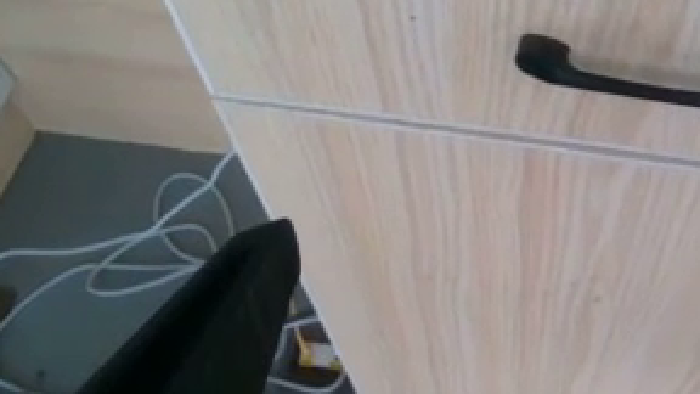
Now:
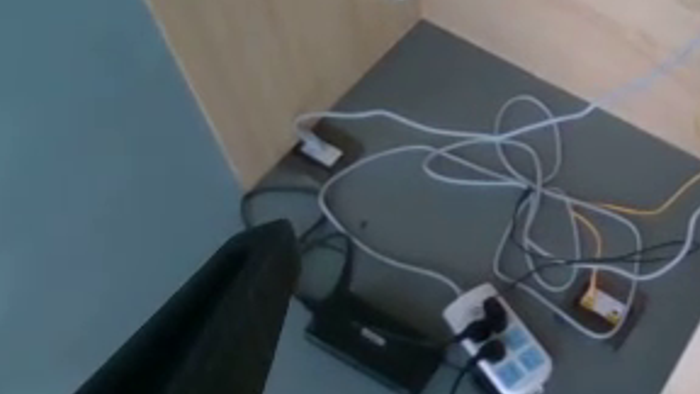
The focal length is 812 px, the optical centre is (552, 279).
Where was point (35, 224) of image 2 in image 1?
out of view
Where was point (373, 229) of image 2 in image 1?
[53, 376]
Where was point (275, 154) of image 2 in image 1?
out of view
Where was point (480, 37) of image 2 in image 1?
[106, 130]
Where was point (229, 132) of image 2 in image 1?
out of view
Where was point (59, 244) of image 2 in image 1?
out of view
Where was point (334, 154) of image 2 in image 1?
out of view
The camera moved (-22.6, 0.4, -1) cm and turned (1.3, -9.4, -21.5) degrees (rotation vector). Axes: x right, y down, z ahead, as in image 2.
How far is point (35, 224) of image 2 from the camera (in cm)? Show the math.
Same point in image 1: out of view, so can't triangulate
Estimated depth ≈ 115.8 cm
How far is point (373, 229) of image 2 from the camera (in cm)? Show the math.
Same point in image 1: (53, 376)
Lens distortion: small
With the camera's turn undone = (53, 376) rotated by (-1.3, 9.4, 21.5) degrees = (215, 235)
Disparity in x = 215 - 373 = -158 px
Pixels from centre = 215 - 552 = -337 px
Depth = (focal length × move right - pixels from centre × move ahead) / disparity = (812 × (-22.6) - (-337) × (-1)) / (-158) = (-18351.2 - 337) / (-158) = -18688.2 / (-158) = 118.3 cm
